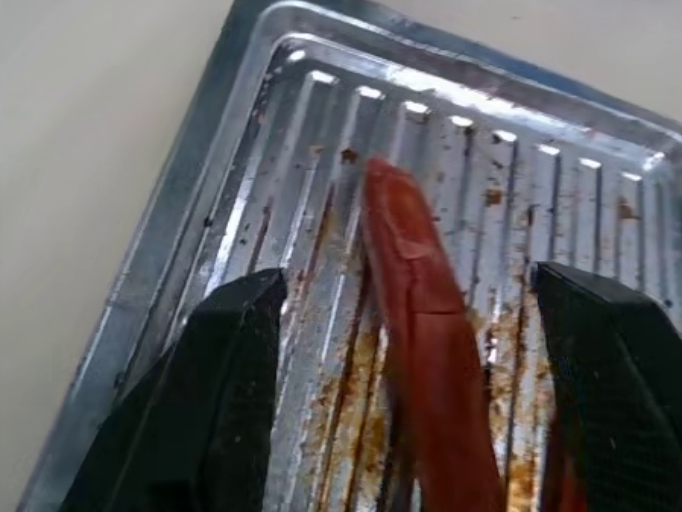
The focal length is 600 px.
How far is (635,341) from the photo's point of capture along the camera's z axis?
6.9cm

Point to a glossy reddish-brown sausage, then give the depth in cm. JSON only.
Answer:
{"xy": [423, 372], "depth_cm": 11.9}

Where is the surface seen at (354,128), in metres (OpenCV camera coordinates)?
(0.004, -0.032, 0.150)

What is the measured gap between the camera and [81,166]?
0.463 ft

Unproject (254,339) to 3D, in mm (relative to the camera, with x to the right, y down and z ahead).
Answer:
(-13, 12, 91)

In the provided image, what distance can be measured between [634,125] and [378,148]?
7.7 cm

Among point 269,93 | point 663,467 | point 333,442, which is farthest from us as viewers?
point 269,93

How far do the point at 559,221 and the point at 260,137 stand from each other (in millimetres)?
78

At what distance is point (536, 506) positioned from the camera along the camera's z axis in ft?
0.399

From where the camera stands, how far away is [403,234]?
0.129 meters

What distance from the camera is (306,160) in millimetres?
143

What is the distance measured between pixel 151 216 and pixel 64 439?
4.3cm

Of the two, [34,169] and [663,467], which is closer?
[663,467]

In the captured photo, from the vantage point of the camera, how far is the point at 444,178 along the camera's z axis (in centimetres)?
15.0

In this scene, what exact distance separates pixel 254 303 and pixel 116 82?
0.287 ft

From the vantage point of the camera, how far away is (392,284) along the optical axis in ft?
0.413

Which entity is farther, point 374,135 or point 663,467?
point 374,135

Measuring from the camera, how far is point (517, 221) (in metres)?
0.150
